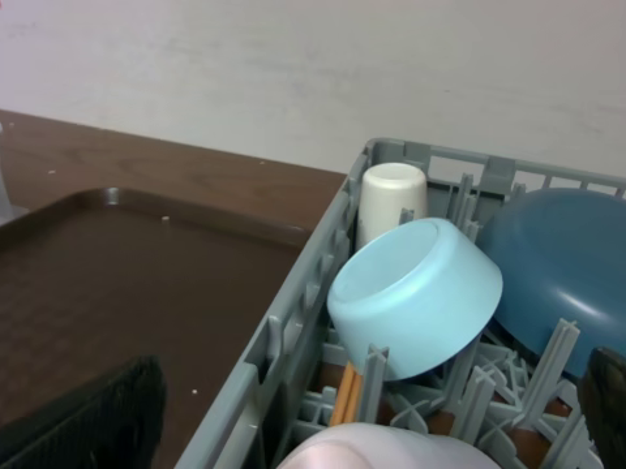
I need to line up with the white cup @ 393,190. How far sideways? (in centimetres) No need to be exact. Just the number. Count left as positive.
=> -2
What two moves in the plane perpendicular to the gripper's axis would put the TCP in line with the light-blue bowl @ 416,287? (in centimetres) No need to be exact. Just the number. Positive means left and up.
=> -3, -5
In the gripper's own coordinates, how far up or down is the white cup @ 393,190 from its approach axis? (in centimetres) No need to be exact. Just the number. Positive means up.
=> -5
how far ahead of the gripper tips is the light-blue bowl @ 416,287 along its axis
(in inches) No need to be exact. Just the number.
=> 5
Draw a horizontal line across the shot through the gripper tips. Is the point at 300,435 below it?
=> yes
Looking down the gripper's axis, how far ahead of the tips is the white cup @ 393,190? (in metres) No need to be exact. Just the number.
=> 0.27
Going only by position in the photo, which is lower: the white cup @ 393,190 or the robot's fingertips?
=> the robot's fingertips
